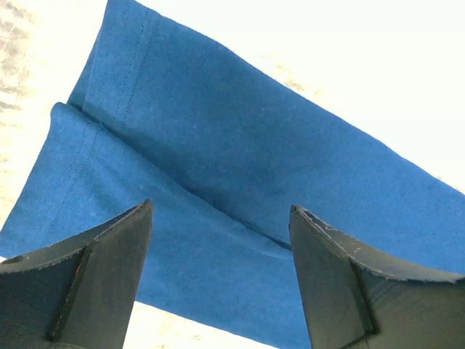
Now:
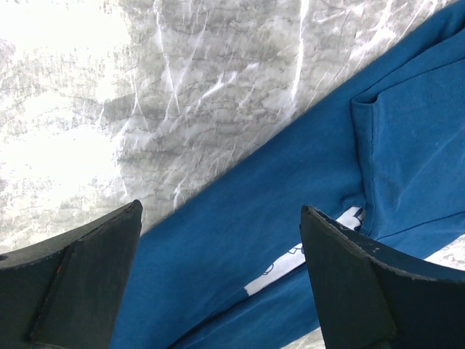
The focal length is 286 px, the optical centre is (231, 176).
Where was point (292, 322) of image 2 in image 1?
out of view
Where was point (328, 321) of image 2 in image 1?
on the gripper
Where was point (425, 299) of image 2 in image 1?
on the gripper
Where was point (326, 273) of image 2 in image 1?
on the gripper
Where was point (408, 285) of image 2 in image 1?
on the gripper
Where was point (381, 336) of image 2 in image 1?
on the gripper
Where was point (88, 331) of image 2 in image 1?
on the gripper
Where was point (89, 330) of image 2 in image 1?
on the gripper
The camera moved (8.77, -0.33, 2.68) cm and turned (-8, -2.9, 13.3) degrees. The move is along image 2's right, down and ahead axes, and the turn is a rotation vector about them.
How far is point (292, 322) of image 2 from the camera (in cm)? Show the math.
Same point in image 1: out of view, so can't triangulate
Depth ≈ 29.9 cm
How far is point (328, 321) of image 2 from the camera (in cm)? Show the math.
Same point in image 1: it moves with the camera, so can't triangulate
Depth ≈ 10.6 cm
